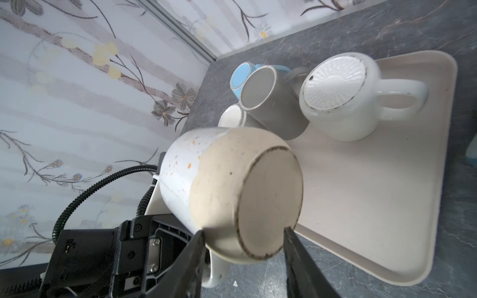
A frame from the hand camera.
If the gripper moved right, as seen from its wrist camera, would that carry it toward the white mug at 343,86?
Yes.

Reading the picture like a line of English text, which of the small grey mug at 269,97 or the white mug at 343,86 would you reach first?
The small grey mug.

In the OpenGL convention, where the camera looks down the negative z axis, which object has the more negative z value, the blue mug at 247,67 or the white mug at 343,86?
The blue mug.

